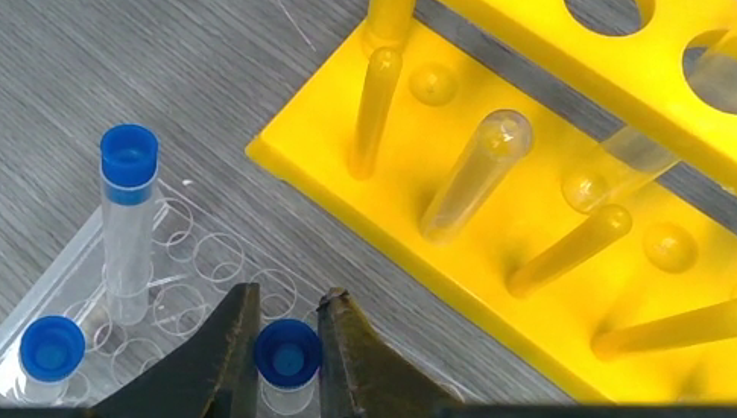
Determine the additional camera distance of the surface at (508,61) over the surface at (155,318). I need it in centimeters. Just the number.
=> 5.0
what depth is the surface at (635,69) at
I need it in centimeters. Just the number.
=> 15.5
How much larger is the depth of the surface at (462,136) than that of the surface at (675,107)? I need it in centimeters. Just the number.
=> 7.7
